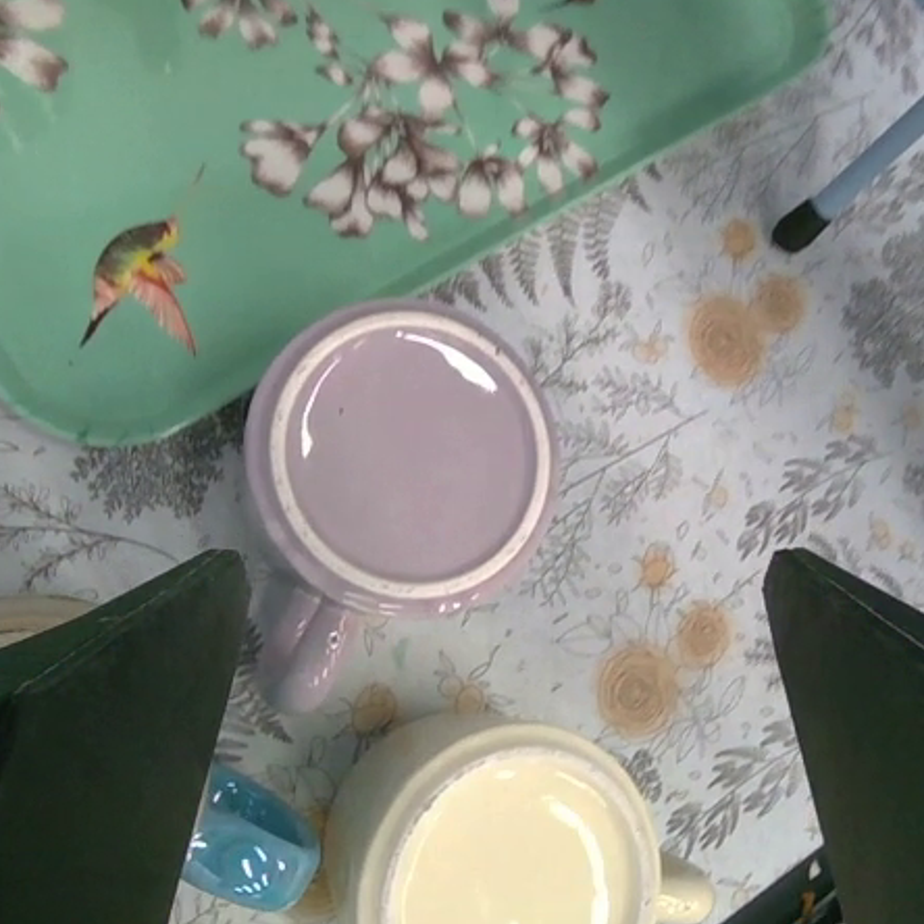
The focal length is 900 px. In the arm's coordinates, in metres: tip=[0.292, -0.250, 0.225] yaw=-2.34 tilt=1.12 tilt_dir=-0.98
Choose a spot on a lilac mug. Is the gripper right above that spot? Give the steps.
Lilac mug: at (400, 440)
Where the gripper would land: (345, 586)
Gap right in the image ≈ 0.016 m
Gap up in the image ≈ 0.045 m
Image right, in the arm's axes = (cos(yaw), sin(yaw)) = (cos(-2.34), sin(-2.34)) = (-0.696, -0.718)
Image up, in the arm's axes = (-sin(yaw), cos(yaw)) = (0.718, -0.696)
Move = gap right × image right + gap up × image up = 0.016 × (-0.696, -0.718) + 0.045 × (0.718, -0.696) = (0.021, -0.043) m
Goal = tip + move = (0.292, -0.250) + (0.021, -0.043) = (0.313, -0.293) m
Length of the move = √(0.021² + (-0.043)²) = 0.048 m
Lined up (within 0.02 m)? 0.048 ≥ 0.02, so no
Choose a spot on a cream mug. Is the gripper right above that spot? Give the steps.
Cream mug: at (492, 839)
Where the gripper would land: (345, 586)
Gap right in the image ≈ 0.048 m
Gap up in the image ≈ -0.076 m
Image right, in the arm's axes = (cos(yaw), sin(yaw)) = (cos(-2.34), sin(-2.34)) = (-0.696, -0.718)
Image up, in the arm's axes = (-sin(yaw), cos(yaw)) = (0.718, -0.696)
Move = gap right × image right + gap up × image up = 0.048 × (-0.696, -0.718) + (-0.076) × (0.718, -0.696) = (-0.088, 0.018) m
Goal = tip + move = (0.292, -0.250) + (-0.088, 0.018) = (0.204, -0.232) m
Length of the move = √((-0.088)² + 0.018²) = 0.090 m
Lined up (within 0.02 m)? 0.090 ≥ 0.02, so no
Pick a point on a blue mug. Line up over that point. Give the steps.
Blue mug: at (252, 856)
Where the gripper would land: (345, 586)
Gap right in the image ≈ -0.023 m
Gap up in the image ≈ -0.072 m
Image right, in the arm's axes = (cos(yaw), sin(yaw)) = (cos(-2.34), sin(-2.34)) = (-0.696, -0.718)
Image up, in the arm's axes = (-sin(yaw), cos(yaw)) = (0.718, -0.696)
Move = gap right × image right + gap up × image up = -0.023 × (-0.696, -0.718) + (-0.072) × (0.718, -0.696) = (-0.036, 0.067) m
Goal = tip + move = (0.292, -0.250) + (-0.036, 0.067) = (0.256, -0.183) m
Length of the move = √((-0.036)² + 0.067²) = 0.076 m
Lined up before moving (within 0.02 m)? 0.076 ≥ 0.02, so no
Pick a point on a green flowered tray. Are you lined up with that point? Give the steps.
Green flowered tray: at (180, 138)
Where the gripper would land: (345, 586)
Gap right in the image ≈ -0.055 m
Gap up in the image ≈ 0.173 m
Image right, in the arm's axes = (cos(yaw), sin(yaw)) = (cos(-2.34), sin(-2.34)) = (-0.696, -0.718)
Image up, in the arm's axes = (-sin(yaw), cos(yaw)) = (0.718, -0.696)
Move = gap right × image right + gap up × image up = -0.055 × (-0.696, -0.718) + 0.173 × (0.718, -0.696) = (0.162, -0.081) m
Goal = tip + move = (0.292, -0.250) + (0.162, -0.081) = (0.454, -0.331) m
Length of the move = √(0.162² + (-0.081)²) = 0.181 m
Lined up (within 0.02 m)? 0.181 ≥ 0.02, so no
